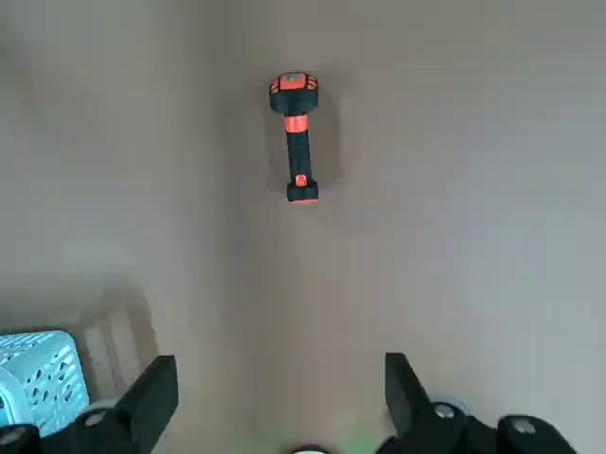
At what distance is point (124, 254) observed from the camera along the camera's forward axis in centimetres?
63.2

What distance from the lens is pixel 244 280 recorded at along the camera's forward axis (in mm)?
635

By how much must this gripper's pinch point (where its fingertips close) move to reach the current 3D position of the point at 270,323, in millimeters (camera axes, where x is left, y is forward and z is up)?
(52, 495, -115)

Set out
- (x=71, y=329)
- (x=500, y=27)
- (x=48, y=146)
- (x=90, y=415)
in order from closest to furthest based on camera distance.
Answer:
(x=90, y=415) → (x=500, y=27) → (x=48, y=146) → (x=71, y=329)

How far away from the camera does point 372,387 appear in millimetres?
670

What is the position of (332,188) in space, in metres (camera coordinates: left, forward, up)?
(-0.047, 0.600, 0.065)

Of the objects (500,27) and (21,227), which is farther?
(21,227)

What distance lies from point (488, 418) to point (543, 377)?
125 mm

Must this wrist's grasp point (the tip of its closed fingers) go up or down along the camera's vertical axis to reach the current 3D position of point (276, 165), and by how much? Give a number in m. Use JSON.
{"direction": "up", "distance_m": 0.156}

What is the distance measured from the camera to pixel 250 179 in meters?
0.600

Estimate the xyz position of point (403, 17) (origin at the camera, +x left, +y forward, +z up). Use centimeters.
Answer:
(-14.9, 54.5, 31.7)

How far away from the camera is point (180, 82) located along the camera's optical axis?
573 millimetres

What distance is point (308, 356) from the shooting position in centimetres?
66.1

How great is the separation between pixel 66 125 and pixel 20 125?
0.251 feet

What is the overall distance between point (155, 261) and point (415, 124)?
0.489 metres

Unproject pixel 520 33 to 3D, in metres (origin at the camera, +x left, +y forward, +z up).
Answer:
(-0.323, 0.543, 0.292)

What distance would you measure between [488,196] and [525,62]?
0.678ft

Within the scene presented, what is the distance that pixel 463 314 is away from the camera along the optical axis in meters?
0.637

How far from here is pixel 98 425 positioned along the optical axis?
100 millimetres

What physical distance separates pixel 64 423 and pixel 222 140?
0.540m

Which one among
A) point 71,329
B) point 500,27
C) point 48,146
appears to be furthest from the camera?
point 71,329

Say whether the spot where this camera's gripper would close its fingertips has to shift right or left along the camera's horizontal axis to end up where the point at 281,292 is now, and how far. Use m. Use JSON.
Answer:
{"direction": "left", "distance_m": 0.031}

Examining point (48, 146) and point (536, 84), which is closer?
point (536, 84)

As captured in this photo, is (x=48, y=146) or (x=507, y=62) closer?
(x=507, y=62)

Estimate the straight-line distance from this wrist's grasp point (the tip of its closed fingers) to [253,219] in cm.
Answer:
47.0

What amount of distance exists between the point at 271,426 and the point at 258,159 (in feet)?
1.634

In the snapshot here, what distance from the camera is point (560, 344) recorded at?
64.3 centimetres
